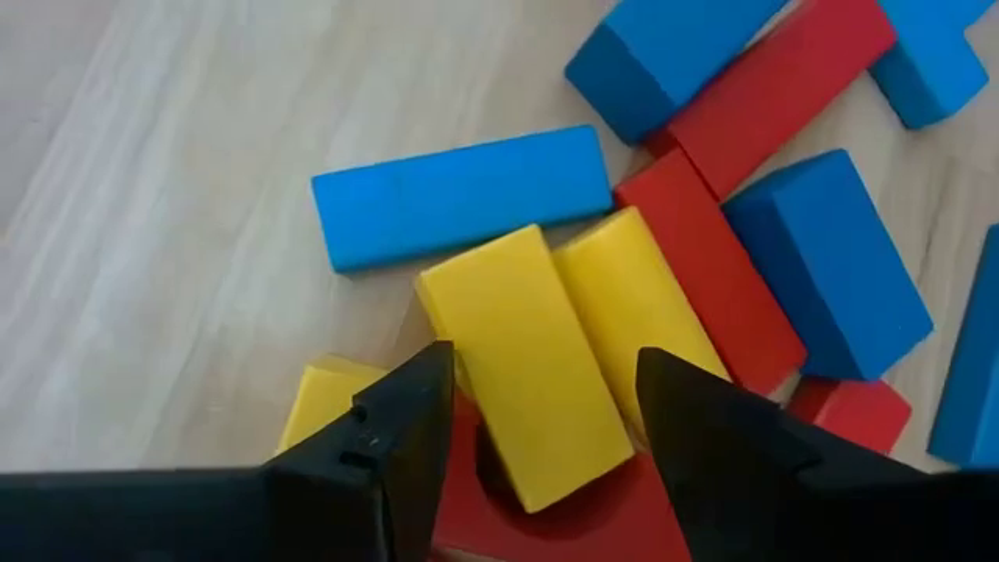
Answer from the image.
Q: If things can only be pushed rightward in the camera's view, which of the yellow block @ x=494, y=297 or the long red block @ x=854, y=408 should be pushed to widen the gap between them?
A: the long red block
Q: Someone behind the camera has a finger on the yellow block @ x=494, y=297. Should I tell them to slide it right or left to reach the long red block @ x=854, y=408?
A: right
